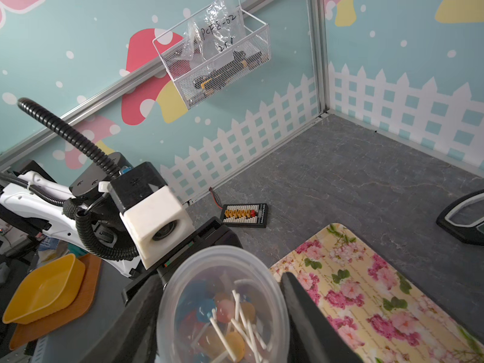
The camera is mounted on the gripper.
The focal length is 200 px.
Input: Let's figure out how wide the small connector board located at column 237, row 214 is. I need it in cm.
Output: 6.8 cm
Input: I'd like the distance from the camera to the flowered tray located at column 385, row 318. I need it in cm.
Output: 35.3 cm
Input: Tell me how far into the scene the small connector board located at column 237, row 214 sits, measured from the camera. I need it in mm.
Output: 615 mm
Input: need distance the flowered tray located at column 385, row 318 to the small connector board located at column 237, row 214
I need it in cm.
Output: 37.0 cm
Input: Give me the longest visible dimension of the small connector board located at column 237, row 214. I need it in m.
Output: 0.141 m
